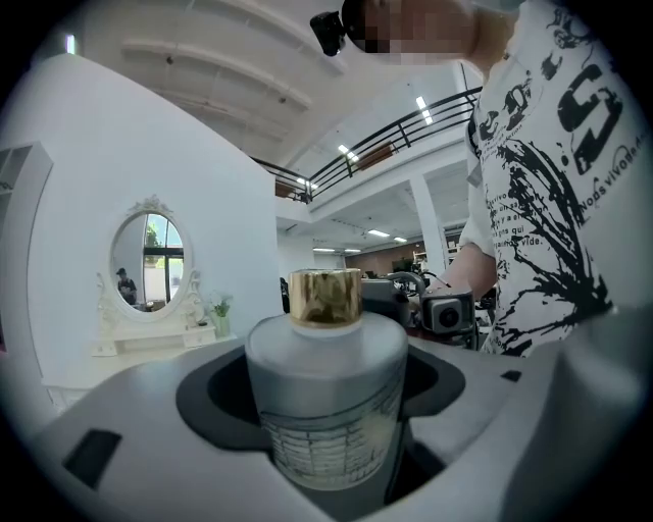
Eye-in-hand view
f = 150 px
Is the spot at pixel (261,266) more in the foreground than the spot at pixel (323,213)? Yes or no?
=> Yes.
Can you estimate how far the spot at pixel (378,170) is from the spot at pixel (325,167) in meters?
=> 1.52 m.
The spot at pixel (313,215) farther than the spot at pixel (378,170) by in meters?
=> 1.32 m.
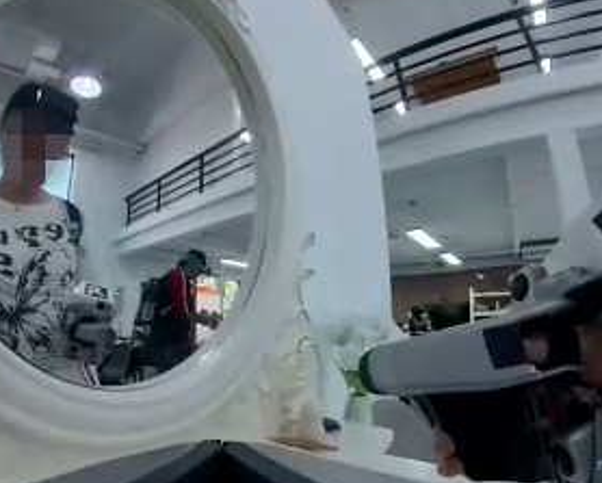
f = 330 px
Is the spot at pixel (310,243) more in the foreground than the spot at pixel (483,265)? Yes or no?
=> Yes.
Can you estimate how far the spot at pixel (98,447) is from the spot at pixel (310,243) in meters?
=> 0.44 m.
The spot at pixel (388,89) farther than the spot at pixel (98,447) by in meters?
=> 3.19 m.
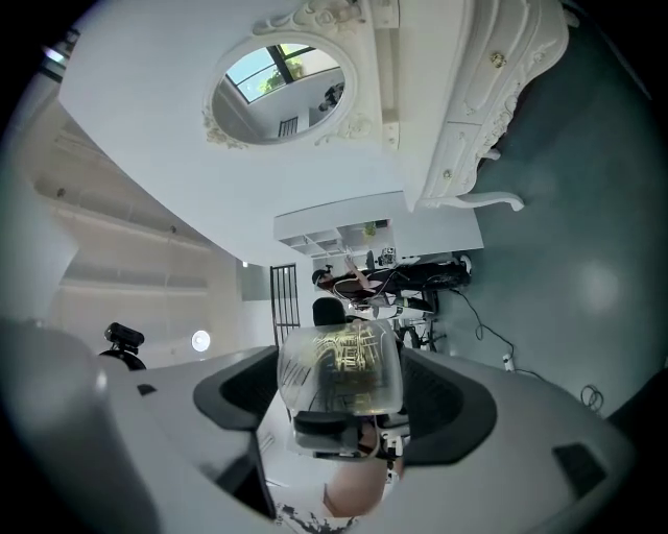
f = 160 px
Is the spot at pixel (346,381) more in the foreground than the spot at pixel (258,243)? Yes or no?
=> Yes.
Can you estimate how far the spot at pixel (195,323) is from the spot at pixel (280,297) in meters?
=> 2.25 m.
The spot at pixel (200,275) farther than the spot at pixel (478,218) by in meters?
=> 2.19 m.
